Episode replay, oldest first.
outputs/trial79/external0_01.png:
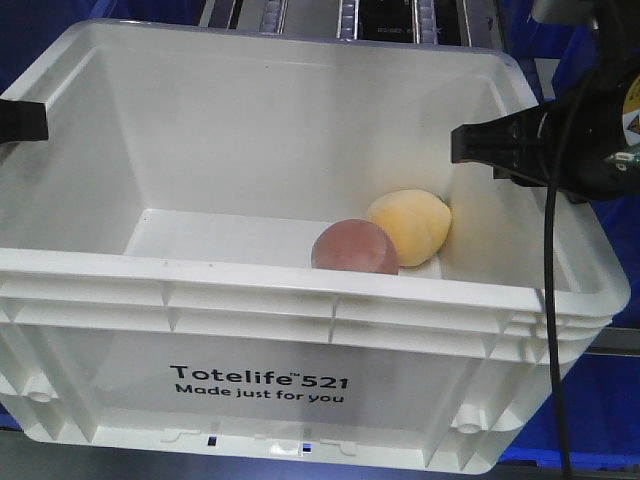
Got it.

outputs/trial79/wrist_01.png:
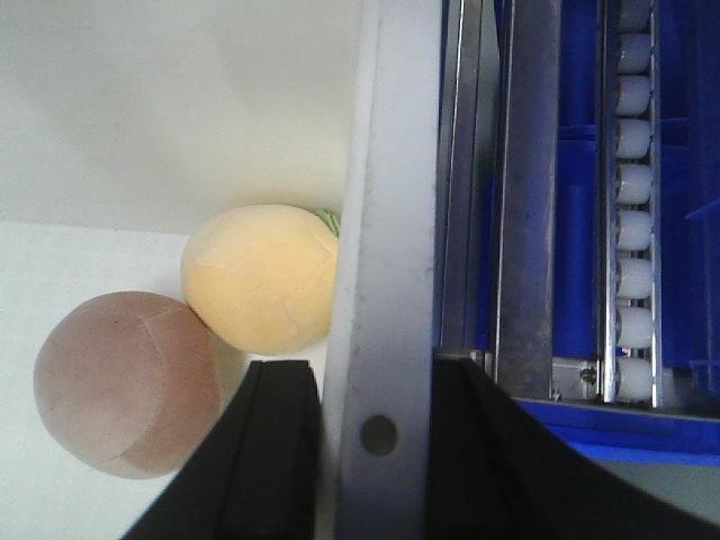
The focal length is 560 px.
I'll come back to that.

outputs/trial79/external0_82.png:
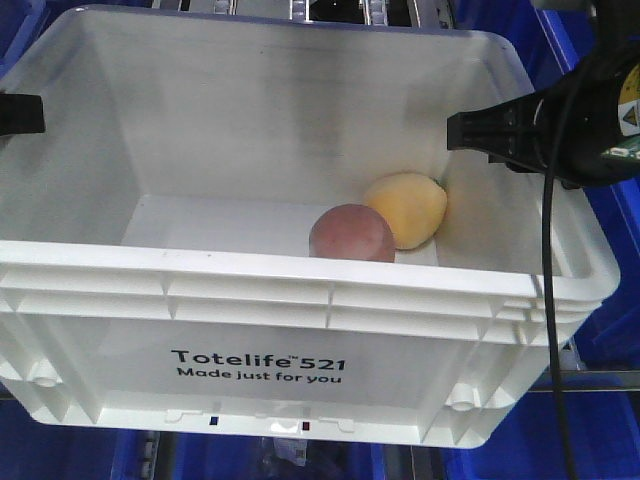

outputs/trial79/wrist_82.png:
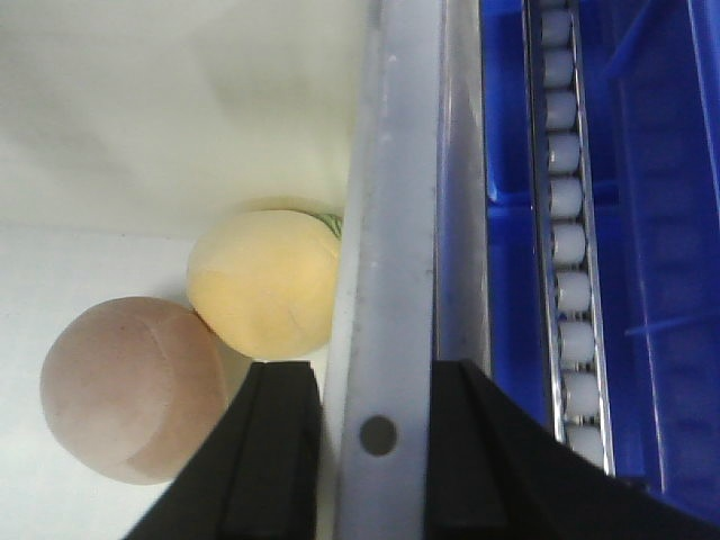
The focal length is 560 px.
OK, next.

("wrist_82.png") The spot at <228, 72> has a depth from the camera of 20.8 cm.
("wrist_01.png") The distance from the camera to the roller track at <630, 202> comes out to 40.5 cm.
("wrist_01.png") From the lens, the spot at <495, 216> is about 38.0 cm away.
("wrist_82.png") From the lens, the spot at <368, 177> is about 11.2 cm away.
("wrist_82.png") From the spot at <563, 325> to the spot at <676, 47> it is 18.9 cm.
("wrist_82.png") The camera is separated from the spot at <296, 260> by 26.9 cm.
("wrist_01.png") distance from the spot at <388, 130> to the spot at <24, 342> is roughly 33.2 cm
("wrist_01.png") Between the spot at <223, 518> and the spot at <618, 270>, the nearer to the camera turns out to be the spot at <223, 518>.
